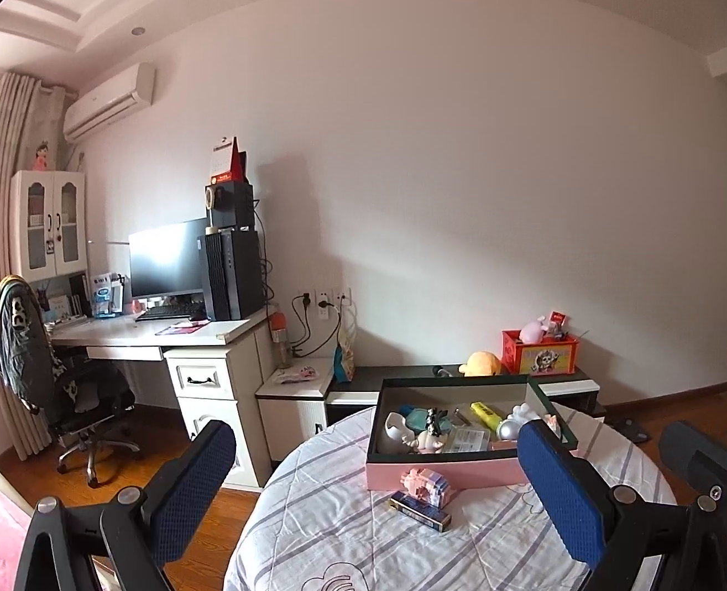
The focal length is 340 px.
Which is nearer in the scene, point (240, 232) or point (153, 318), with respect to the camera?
point (240, 232)

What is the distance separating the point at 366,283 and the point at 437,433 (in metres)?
1.21

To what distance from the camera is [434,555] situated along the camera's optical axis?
0.873 feet

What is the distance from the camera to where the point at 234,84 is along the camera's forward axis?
151.8 cm

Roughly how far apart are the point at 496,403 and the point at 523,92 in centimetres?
159.5

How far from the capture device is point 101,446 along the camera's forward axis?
135.6 centimetres

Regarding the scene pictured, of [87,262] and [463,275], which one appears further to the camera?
[87,262]

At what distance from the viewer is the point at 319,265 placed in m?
1.60

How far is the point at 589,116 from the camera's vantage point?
1348mm

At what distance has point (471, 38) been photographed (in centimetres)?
135.9

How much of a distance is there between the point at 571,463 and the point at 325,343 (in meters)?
1.59

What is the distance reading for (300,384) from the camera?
4.495ft

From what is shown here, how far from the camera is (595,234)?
1.44 metres

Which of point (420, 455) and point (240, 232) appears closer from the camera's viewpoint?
point (420, 455)

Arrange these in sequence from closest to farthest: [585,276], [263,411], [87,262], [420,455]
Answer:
1. [420,455]
2. [263,411]
3. [585,276]
4. [87,262]

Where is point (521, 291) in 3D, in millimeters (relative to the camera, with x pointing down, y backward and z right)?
(-29, -1520, 756)

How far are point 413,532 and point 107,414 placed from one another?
1723 mm

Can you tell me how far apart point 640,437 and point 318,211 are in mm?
2063

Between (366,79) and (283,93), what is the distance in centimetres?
42.4

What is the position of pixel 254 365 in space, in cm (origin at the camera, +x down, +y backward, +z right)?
(28.4, -135.2, -45.6)

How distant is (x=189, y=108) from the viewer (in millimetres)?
1559

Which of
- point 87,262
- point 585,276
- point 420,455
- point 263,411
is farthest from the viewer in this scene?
point 87,262

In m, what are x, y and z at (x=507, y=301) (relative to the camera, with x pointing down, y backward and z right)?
(0.018, -1.534, 0.690)
